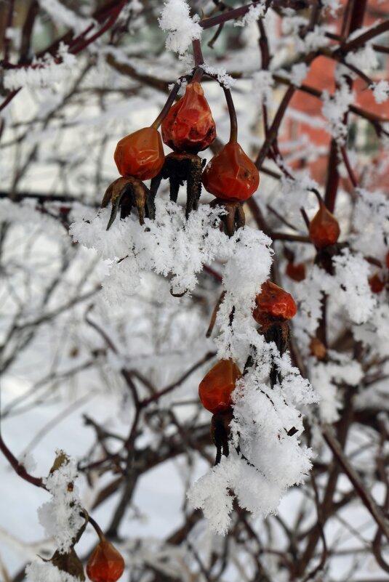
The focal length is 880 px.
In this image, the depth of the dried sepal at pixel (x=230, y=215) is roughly 21.3 cm.
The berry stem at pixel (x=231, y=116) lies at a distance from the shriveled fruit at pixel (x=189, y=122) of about 1.9 cm.
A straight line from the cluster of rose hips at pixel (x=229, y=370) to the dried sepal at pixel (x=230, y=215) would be 3.8 cm long.
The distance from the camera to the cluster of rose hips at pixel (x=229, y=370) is 21.6 cm.
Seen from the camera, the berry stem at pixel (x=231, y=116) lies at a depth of 22.2 cm.
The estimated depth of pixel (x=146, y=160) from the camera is 20.7 cm.
